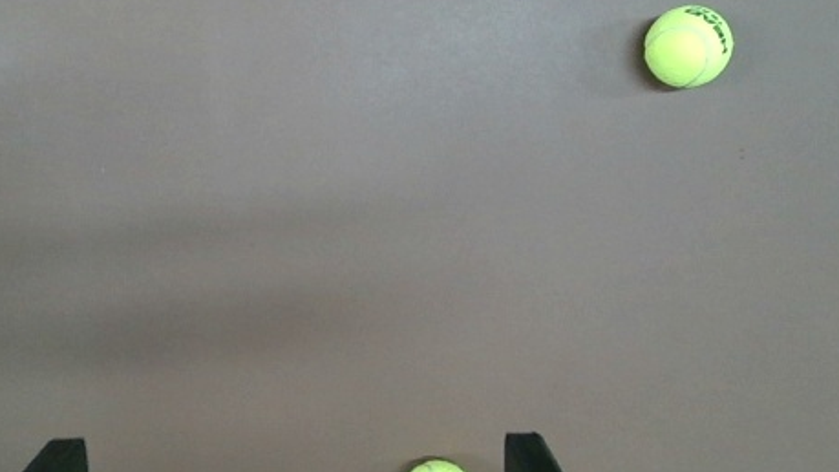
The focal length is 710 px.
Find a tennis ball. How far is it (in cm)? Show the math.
Location: (688, 42)
Edge pixels: (689, 6), (689, 86)
Size in pixels = 86 − 6 = 80 px
Actual size ≈ 6.6 cm
Depth = focal length × actual size / size in pixels = 710 × 6.6 / 80 = 58.6 cm
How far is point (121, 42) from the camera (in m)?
0.643
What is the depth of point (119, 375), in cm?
68.4
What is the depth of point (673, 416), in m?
0.663
